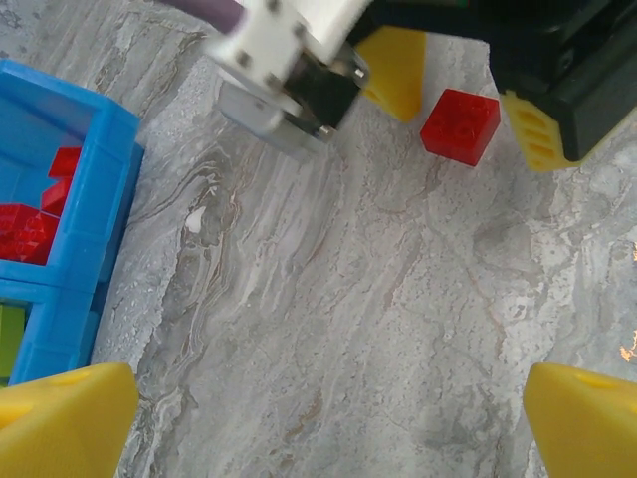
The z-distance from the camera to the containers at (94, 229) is 12 inches.
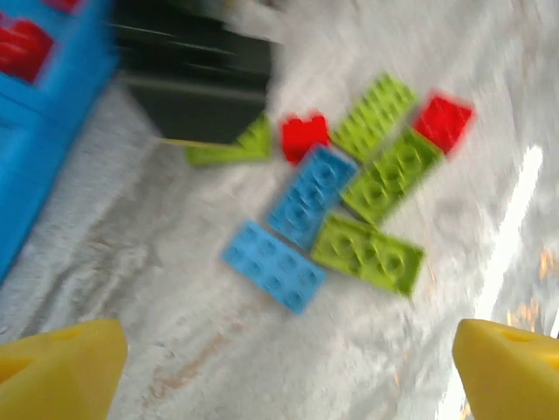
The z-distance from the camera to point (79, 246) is 10 inches.
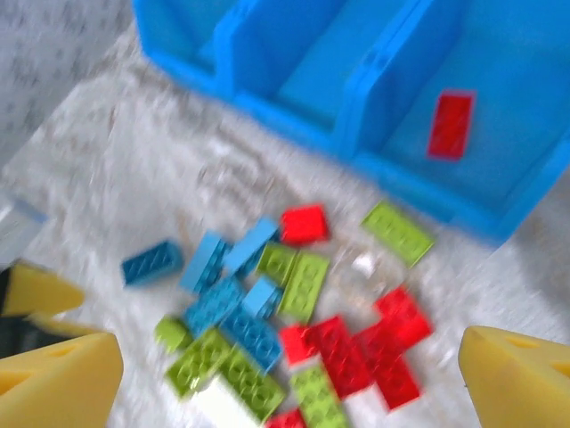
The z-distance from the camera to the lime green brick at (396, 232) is 13 inches.
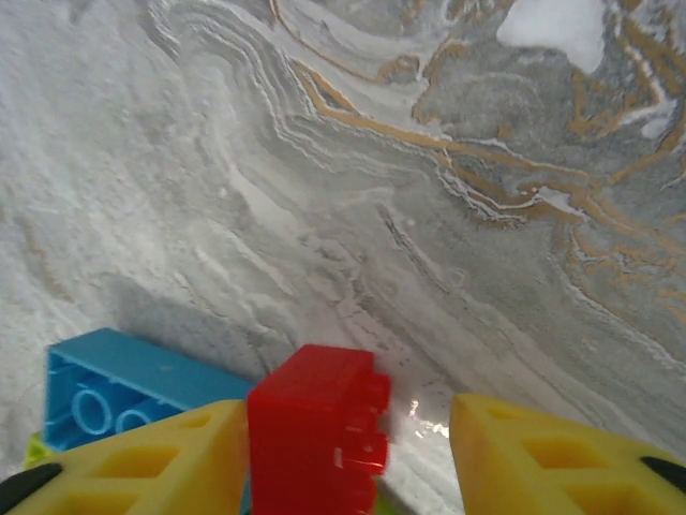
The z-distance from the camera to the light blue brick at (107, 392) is 4 inches.
